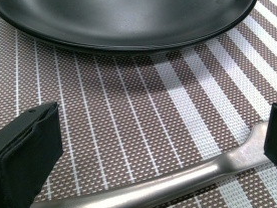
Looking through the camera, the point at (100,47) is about 12 cm away.
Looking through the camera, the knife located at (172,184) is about 10 cm away.
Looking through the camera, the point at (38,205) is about 9 cm away.
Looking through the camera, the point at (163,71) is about 15 cm away.
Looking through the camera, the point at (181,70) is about 15 cm away.
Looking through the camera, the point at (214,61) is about 15 cm away.
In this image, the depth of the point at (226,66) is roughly 15 cm.
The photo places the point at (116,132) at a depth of 12 cm.
